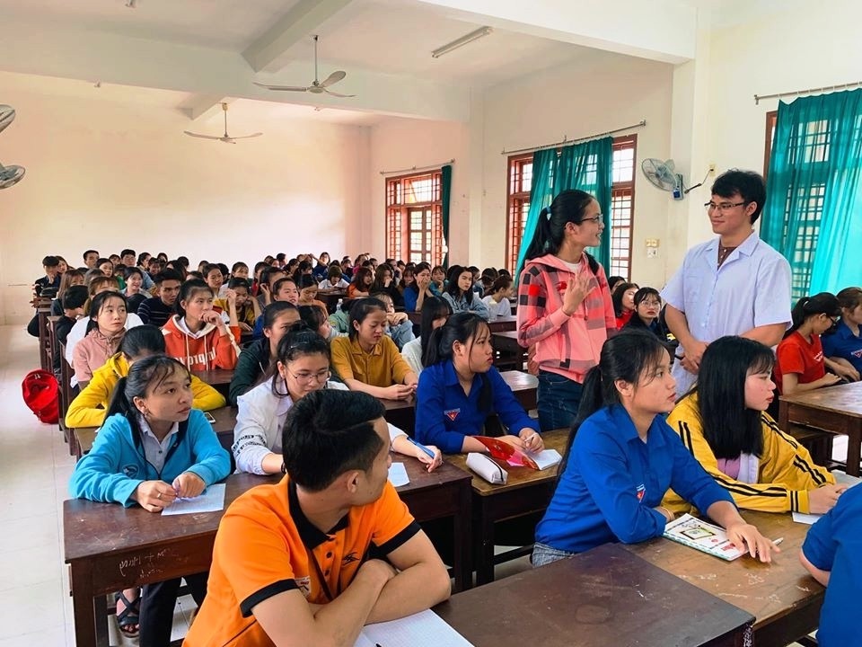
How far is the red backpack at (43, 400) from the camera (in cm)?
462.9
